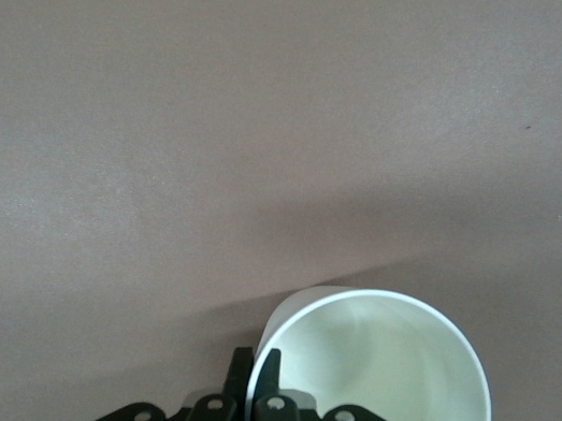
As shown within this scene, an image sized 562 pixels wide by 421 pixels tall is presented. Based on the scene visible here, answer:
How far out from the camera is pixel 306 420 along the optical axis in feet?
0.376

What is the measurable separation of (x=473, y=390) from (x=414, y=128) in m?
0.124

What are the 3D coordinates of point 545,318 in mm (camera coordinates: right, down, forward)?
(139, 57, 214)

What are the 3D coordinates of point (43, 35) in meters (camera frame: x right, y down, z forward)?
(-0.114, -0.083, 0.202)

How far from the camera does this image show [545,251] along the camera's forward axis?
0.213 m

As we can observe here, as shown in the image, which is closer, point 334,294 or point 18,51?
point 334,294

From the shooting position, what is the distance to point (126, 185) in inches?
8.04

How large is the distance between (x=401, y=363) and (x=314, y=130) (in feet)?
0.385

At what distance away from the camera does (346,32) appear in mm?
208

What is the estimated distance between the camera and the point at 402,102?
20.9cm

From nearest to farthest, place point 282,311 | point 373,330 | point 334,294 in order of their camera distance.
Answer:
point 334,294, point 282,311, point 373,330

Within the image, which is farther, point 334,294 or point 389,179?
point 389,179

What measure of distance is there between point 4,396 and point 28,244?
78mm

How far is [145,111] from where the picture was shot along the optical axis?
204 mm

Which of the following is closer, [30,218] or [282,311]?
[282,311]

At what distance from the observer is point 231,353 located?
0.207 m

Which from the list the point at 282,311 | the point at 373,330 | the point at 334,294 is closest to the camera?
the point at 334,294

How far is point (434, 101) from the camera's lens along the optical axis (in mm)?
210

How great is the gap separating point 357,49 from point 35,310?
8.06 inches

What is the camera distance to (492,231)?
21.2 cm

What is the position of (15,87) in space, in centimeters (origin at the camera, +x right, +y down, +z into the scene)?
(-12.7, -5.9, 20.2)

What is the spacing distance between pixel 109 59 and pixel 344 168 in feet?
0.412

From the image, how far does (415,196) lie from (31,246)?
0.629 ft
